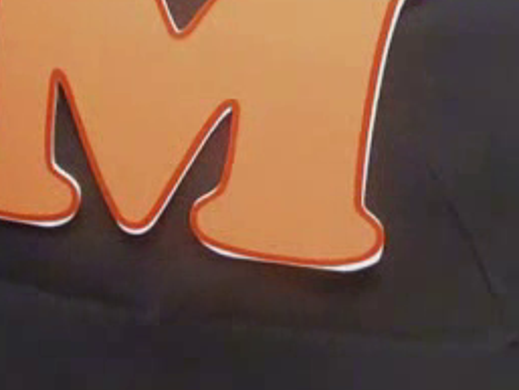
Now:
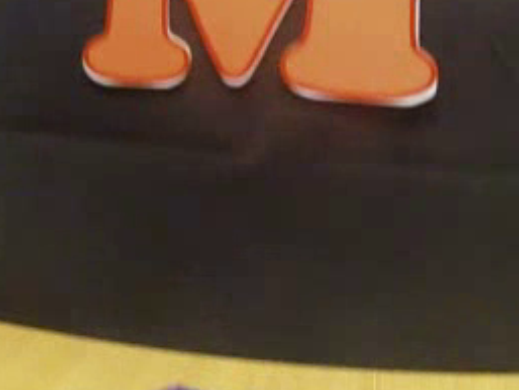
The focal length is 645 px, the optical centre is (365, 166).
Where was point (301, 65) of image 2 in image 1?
[217, 218]
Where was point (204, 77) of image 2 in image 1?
[96, 220]
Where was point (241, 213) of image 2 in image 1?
[136, 366]
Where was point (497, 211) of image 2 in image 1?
[434, 376]
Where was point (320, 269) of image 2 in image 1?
out of view
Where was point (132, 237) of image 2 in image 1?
[12, 377]
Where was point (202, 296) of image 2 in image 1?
out of view
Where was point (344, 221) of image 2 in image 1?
[256, 382]
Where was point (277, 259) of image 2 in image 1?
out of view
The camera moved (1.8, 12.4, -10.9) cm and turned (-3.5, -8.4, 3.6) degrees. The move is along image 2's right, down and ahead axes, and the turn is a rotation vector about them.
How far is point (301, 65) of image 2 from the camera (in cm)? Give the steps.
Match in image 1: (217, 218)
Lens distortion: too large to triangulate
Depth by eye ≈ 60.1 cm
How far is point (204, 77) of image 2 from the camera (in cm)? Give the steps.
Match in image 1: (96, 220)
Lens distortion: too large to triangulate
Depth by eye ≈ 61.1 cm
